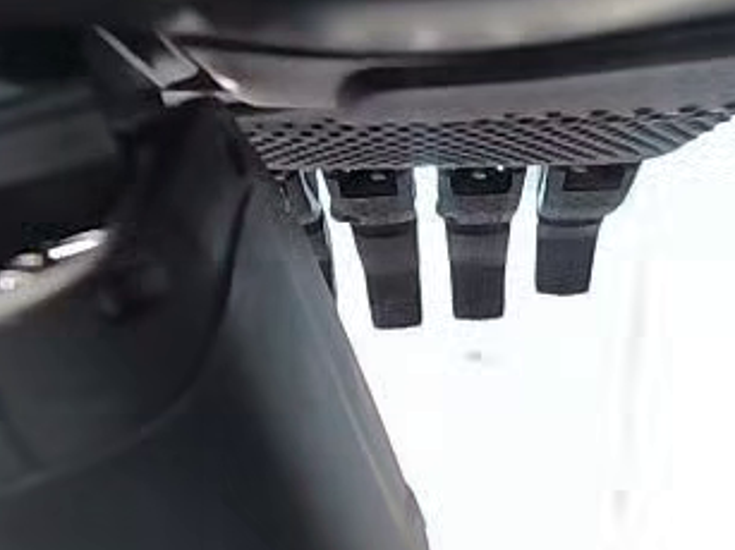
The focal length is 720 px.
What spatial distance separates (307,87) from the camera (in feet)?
0.21

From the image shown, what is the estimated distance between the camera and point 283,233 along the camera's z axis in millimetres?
70

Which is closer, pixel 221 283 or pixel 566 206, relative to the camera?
pixel 221 283

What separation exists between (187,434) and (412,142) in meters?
0.04

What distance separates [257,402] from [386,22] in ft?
0.11

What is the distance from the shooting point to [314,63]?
6.0cm

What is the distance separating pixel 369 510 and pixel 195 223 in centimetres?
3.5

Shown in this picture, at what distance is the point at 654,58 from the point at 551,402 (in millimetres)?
733

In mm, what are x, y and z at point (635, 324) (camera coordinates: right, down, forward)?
(304, 56, 792)

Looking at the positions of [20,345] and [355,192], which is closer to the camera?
[20,345]

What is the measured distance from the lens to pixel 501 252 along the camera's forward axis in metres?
0.17

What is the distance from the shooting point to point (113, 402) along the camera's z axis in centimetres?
5.5

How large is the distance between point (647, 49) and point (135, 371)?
1.87 inches

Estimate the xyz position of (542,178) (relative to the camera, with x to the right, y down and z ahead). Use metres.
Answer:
(0.034, -0.019, 0.135)

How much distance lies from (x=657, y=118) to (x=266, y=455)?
2.02 inches

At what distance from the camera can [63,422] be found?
5.4 cm

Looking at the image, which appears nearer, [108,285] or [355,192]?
[108,285]

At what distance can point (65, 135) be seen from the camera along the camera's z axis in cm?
5.6

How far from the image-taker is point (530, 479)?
710mm

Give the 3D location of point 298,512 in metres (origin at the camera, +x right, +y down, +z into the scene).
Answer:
(-0.006, 0.021, 0.065)

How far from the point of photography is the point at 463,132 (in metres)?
0.08
